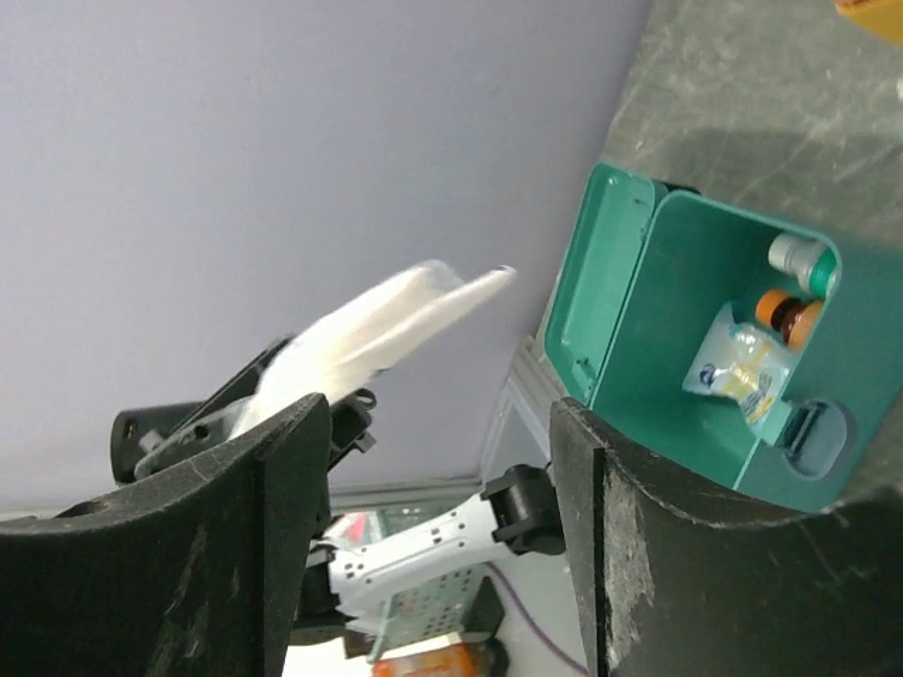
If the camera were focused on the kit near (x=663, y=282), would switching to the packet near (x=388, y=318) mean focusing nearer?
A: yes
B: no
A
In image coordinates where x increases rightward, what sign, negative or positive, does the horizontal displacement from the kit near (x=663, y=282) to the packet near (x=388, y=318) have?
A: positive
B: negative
B
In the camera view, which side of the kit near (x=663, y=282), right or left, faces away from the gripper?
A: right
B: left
A
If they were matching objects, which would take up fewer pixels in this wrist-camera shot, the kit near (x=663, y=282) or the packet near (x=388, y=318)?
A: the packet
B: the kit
B
